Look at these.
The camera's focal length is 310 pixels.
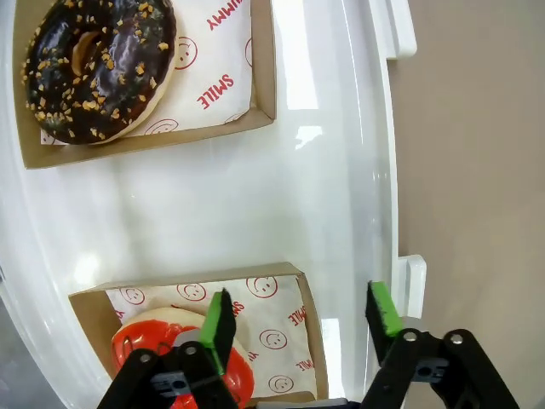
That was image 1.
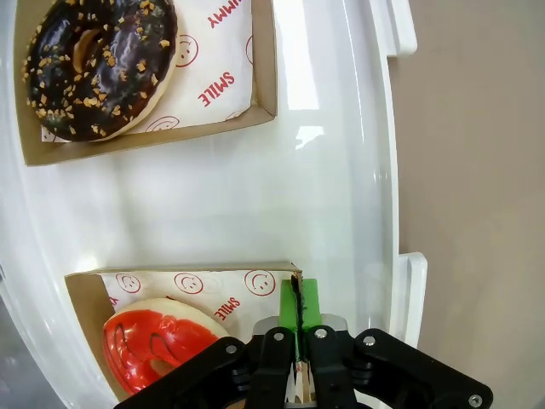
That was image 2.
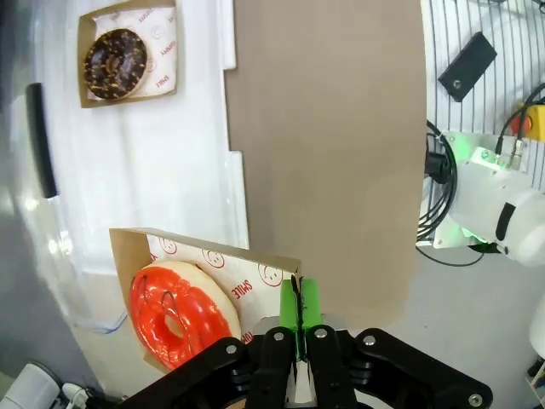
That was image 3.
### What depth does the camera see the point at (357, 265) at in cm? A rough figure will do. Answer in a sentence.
The point at (357, 265) has a depth from the camera of 44 cm.

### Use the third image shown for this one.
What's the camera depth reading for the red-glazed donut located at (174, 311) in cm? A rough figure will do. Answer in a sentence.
The scene depth at the red-glazed donut located at (174, 311) is 17 cm.

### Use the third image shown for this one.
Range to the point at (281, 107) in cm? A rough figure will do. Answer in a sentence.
The depth of the point at (281, 107) is 37 cm.

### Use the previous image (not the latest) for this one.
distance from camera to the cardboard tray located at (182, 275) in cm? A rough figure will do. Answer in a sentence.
The camera is separated from the cardboard tray located at (182, 275) by 17 cm.

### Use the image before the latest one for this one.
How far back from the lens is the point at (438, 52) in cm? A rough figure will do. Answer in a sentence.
Along the camera's viewing axis, the point at (438, 52) is 14 cm out.

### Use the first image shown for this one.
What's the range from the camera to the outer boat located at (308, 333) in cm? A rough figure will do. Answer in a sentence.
In camera coordinates, the outer boat located at (308, 333) has a depth of 18 cm.

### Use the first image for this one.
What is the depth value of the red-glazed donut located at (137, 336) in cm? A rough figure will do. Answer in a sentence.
In camera coordinates, the red-glazed donut located at (137, 336) has a depth of 16 cm.

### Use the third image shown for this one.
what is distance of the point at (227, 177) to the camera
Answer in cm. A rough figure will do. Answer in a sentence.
Measured from the camera, the point at (227, 177) is 38 cm away.

